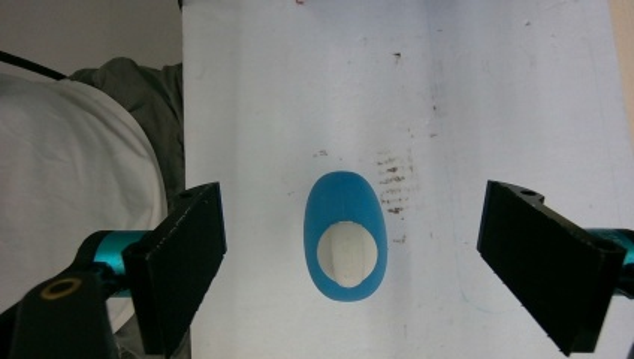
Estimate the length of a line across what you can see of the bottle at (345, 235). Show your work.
Real size ≈ 8.4 cm
Endpoints: (345, 171), (345, 301)
Apparent size = 301 − 171 = 130 px
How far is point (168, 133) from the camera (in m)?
0.430
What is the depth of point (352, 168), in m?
0.368
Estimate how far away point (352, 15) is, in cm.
38.5
